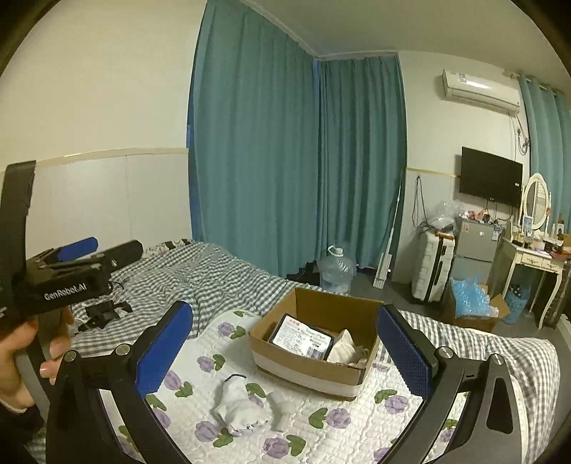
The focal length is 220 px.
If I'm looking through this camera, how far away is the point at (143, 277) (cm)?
64.2

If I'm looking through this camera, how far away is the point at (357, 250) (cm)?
229.8

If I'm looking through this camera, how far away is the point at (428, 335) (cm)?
43.3

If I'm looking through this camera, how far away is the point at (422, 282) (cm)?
155.3

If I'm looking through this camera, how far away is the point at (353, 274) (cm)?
173.2

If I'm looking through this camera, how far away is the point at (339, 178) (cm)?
221.1

